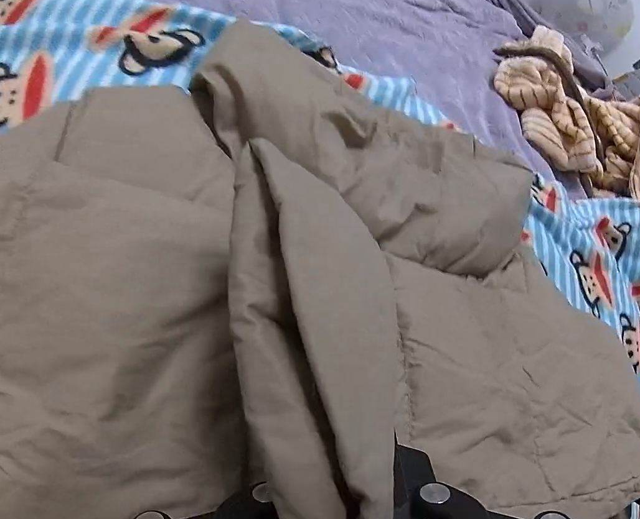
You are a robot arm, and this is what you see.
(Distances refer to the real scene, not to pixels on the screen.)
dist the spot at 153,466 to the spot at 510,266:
25 cm.
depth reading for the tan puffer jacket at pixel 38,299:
10 cm.
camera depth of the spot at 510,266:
25 cm.
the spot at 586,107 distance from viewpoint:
47 cm.
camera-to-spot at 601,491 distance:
16 cm.
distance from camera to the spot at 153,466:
10 cm.
